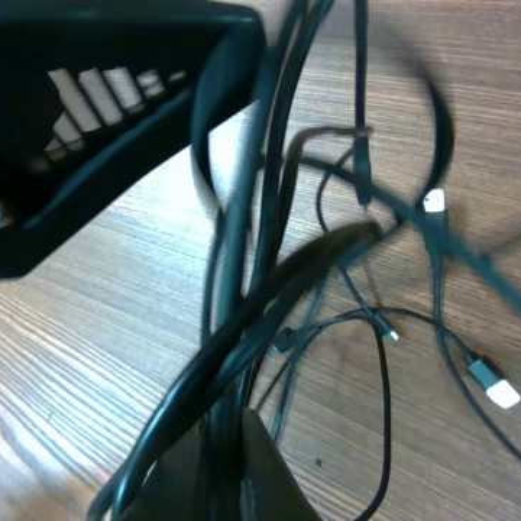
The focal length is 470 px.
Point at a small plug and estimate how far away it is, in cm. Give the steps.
Location: (494, 384)
Endpoints: (474, 360), (512, 405)
Span in pixels = sqrt((512 - 474)**2 + (405 - 360)**2) = 59 px
Actual span ~ 3.2 cm
Distance = focal length * actual span / span in pixels = 470 * 3.2 / 59 = 25.5 cm
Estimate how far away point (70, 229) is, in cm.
10.4
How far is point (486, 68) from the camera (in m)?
0.298
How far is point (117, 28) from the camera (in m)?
0.074
